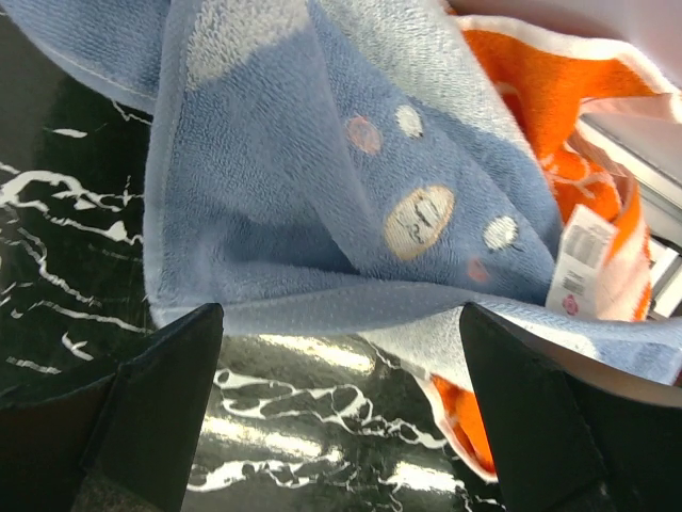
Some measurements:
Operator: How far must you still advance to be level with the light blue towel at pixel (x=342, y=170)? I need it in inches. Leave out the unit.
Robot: 1.3
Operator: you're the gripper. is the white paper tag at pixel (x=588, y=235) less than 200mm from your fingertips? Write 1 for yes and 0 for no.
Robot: 1
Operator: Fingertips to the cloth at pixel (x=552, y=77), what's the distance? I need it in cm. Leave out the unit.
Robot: 11.9
